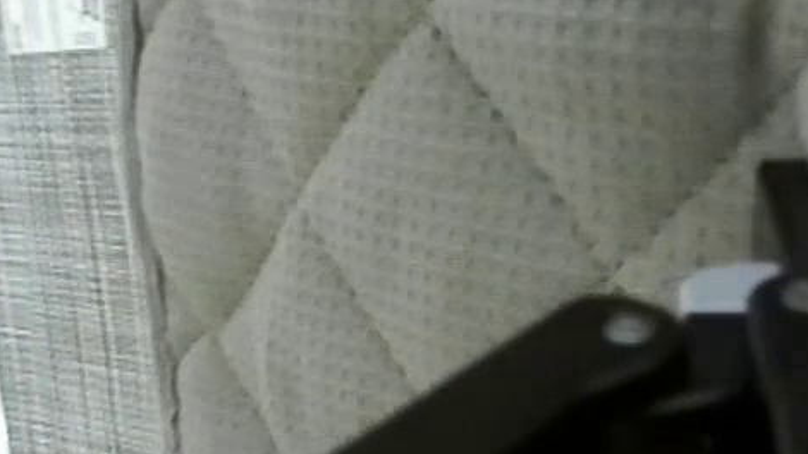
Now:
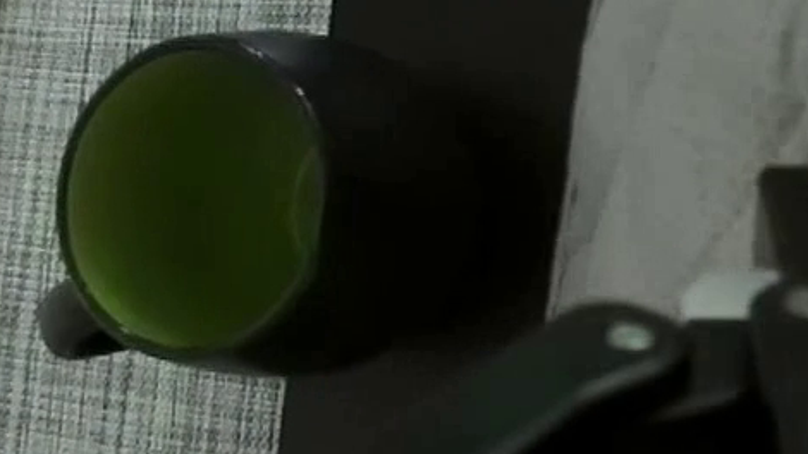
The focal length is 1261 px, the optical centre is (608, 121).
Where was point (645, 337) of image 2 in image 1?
on the gripper
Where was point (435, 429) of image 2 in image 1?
on the gripper
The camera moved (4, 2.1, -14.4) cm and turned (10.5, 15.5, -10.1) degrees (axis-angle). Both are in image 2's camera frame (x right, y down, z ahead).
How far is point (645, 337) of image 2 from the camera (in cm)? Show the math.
In image 1: it moves with the camera, so can't triangulate
Estimated depth ≈ 12.0 cm
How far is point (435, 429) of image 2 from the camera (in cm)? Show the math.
In image 1: it moves with the camera, so can't triangulate
Estimated depth ≈ 10.6 cm
